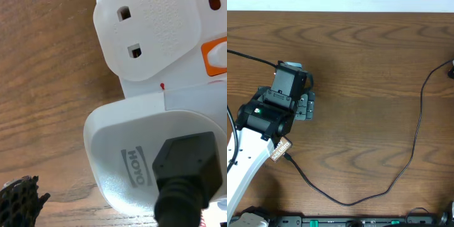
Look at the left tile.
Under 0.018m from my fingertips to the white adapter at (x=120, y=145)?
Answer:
no
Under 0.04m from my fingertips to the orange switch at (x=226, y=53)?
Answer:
no
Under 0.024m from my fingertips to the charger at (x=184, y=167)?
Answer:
no
